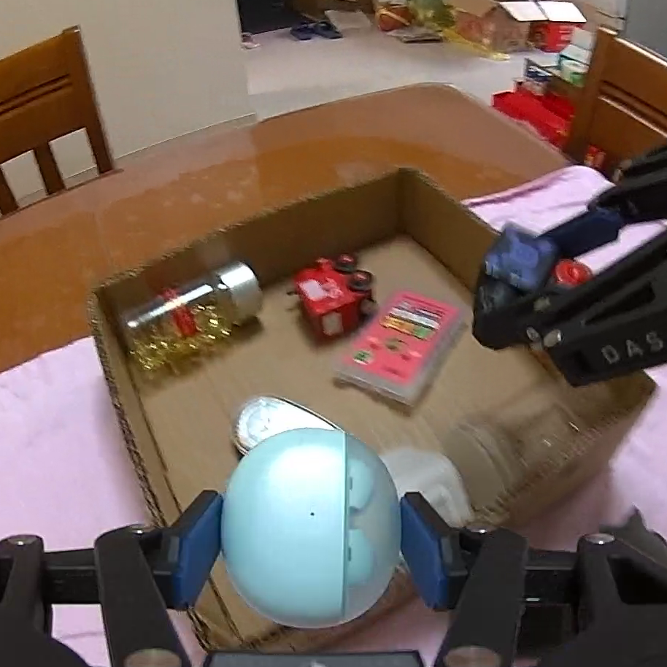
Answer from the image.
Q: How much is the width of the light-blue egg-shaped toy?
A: 4.6cm
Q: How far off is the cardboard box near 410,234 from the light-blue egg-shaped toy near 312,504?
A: 32.8cm
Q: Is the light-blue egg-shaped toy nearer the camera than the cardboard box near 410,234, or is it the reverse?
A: The light-blue egg-shaped toy
